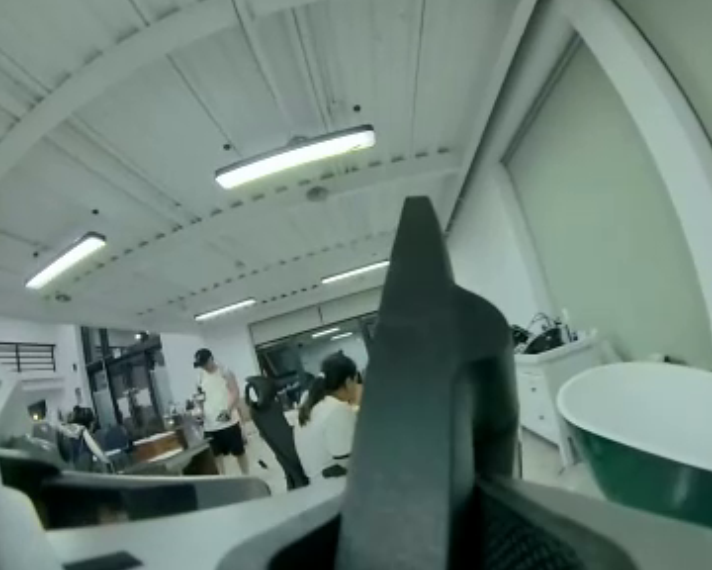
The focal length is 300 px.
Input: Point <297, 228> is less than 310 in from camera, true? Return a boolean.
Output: true
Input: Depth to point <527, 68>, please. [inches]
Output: about 63.3 in
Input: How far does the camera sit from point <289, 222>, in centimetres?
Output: about 371.3 cm
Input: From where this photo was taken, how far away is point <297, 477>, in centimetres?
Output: about 137.9 cm
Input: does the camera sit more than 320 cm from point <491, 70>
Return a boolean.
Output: false
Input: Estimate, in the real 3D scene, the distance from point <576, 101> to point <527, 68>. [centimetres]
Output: about 41.9 cm
